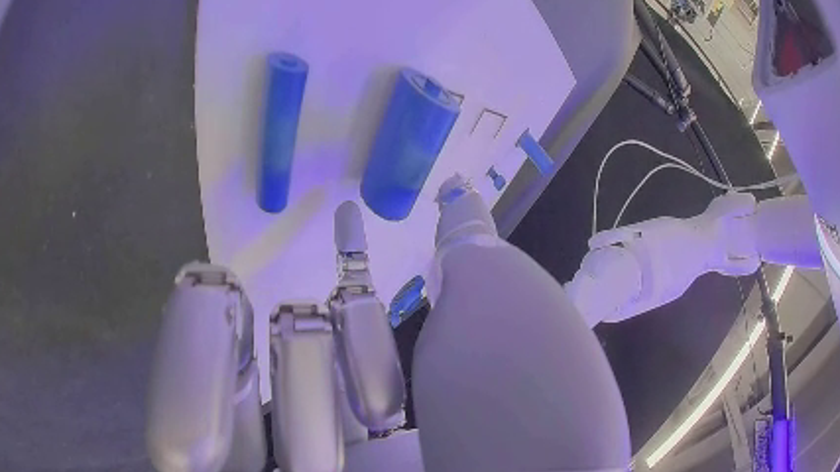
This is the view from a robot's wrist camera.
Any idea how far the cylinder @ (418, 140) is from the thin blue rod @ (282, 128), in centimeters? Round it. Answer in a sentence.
The direct distance between the cylinder @ (418, 140) and the thin blue rod @ (282, 128) works out to 6 centimeters.

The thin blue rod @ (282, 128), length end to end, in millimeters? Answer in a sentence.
Along its longest axis, the thin blue rod @ (282, 128) measures 51 millimeters.

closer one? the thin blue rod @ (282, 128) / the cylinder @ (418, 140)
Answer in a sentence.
Looking at the thin blue rod @ (282, 128) and the cylinder @ (418, 140), what sits nearer the lens is the thin blue rod.

